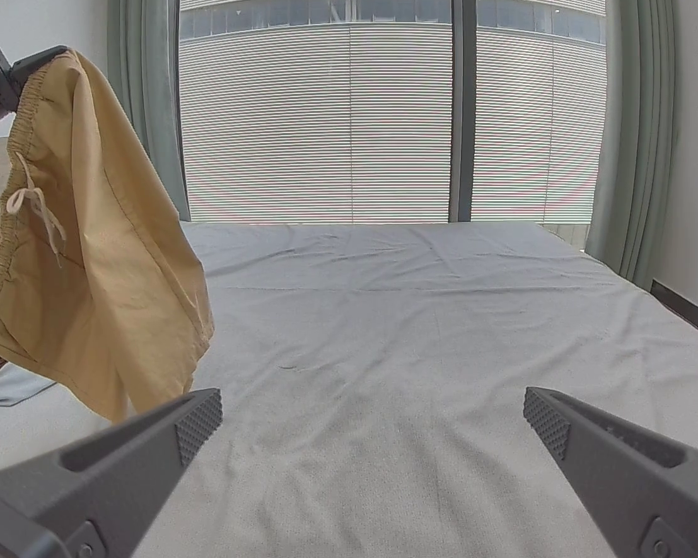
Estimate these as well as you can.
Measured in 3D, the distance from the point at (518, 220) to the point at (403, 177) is 0.61 m.
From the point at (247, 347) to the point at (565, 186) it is 1.56 m.
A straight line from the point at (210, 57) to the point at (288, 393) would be 1.62 m long.
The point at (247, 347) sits 0.63 m from the camera.
